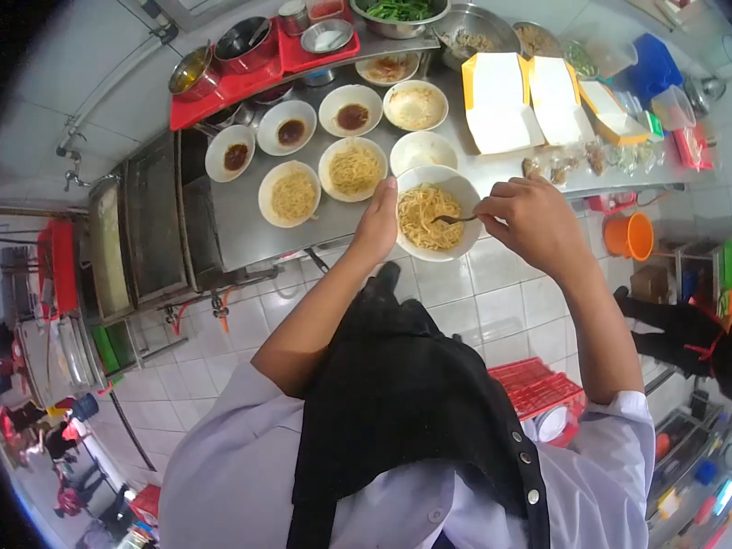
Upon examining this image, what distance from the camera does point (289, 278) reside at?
161.7cm

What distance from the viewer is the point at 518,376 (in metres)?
1.27

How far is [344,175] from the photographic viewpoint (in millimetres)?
630

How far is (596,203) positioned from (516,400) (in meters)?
1.35

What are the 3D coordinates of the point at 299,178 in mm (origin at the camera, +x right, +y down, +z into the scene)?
(-162, -226, 631)

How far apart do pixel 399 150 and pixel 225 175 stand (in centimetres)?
44.9

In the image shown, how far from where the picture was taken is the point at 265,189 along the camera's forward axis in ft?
2.07

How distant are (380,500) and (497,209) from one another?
12.54 inches

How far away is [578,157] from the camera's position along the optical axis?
0.58 m

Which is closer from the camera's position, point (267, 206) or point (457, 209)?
point (457, 209)

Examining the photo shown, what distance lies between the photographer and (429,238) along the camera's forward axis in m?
0.42

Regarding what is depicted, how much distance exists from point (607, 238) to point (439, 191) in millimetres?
1758

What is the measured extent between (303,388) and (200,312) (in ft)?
5.62

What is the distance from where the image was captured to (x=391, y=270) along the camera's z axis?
153.6 centimetres

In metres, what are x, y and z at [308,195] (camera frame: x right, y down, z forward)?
(-0.139, -0.186, 0.643)

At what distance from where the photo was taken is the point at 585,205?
1357mm

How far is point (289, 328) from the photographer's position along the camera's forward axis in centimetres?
39.9

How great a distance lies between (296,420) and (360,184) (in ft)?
1.73

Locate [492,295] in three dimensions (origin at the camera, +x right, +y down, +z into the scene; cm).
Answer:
(71.9, 11.9, 149.2)

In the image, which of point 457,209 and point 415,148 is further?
point 415,148
